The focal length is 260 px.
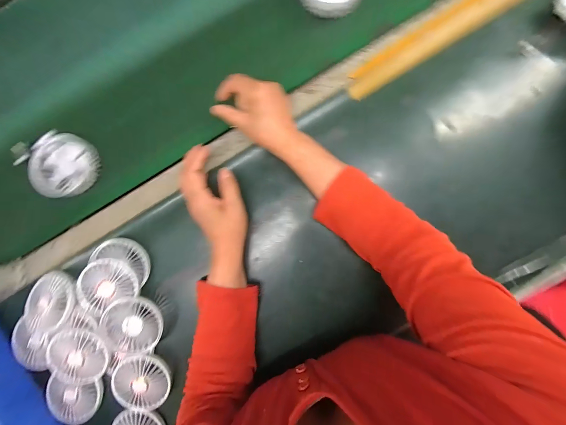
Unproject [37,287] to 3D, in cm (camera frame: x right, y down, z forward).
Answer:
(-40.4, 12.3, 42.6)

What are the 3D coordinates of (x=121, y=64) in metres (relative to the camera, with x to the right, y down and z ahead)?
(-0.273, -0.252, 0.439)

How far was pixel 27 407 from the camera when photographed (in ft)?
1.31

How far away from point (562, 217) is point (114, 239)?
0.68 metres

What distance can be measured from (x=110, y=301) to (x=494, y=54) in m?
0.68

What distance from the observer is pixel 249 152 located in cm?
39.8

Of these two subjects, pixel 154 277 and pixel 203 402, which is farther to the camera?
pixel 154 277

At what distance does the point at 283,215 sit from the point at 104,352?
1.148 feet

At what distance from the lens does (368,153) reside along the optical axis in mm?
418

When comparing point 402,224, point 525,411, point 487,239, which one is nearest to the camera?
point 525,411

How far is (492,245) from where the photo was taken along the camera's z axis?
1.255ft

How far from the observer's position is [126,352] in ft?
1.33

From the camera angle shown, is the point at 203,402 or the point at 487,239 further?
the point at 487,239

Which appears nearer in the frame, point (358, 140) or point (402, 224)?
point (402, 224)

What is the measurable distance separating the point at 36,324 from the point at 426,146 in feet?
2.21

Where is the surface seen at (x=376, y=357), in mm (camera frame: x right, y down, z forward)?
(101, 155, 278)

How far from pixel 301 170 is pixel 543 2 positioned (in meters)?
0.41

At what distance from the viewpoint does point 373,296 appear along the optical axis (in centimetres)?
39.5

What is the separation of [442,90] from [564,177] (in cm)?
21.6

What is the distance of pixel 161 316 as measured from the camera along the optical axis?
1.321 feet

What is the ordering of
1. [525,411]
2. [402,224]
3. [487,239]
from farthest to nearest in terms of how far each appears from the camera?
[487,239] > [402,224] > [525,411]

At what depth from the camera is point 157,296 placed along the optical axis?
42.0 cm

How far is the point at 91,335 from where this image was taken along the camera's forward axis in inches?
15.64
